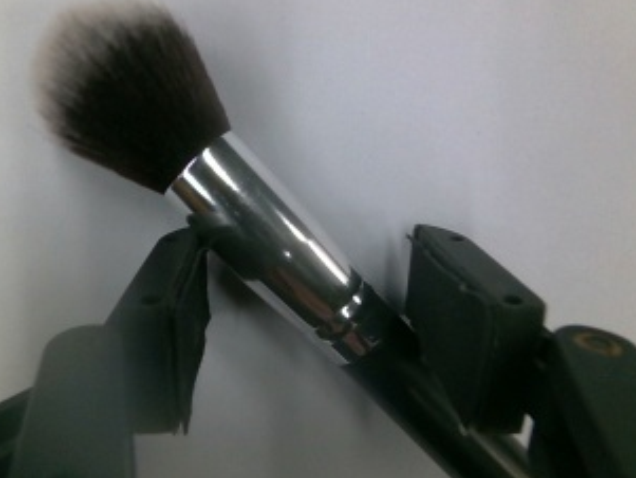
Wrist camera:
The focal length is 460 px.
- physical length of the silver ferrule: 2 inches.
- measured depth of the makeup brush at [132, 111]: 3 inches.
